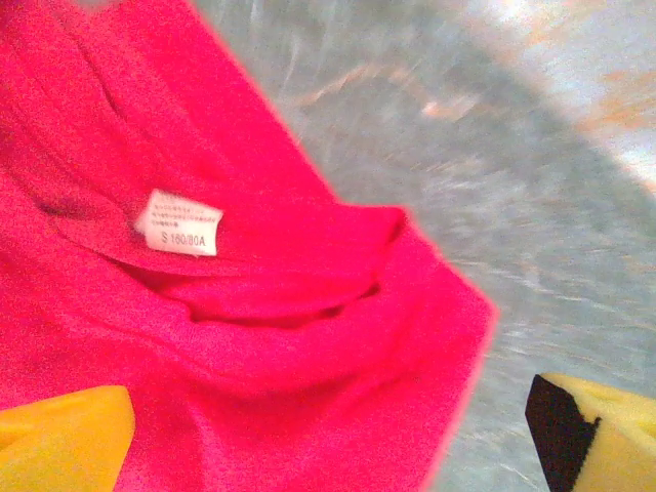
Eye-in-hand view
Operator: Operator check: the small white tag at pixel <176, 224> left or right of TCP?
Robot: Relative to my fingers, the small white tag at pixel <176, 224> is on my left.
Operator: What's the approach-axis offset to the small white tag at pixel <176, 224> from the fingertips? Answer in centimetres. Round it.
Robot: The along-axis distance from the fingertips to the small white tag at pixel <176, 224> works out to 5 centimetres.
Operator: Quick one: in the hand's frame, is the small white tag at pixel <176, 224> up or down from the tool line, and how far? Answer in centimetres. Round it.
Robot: For the arm to point straight at the small white tag at pixel <176, 224>, its up/down shift in the tool frame is 2 centimetres up.
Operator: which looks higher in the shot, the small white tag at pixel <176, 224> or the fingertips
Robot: In the shot, the small white tag at pixel <176, 224> appears higher than the fingertips.
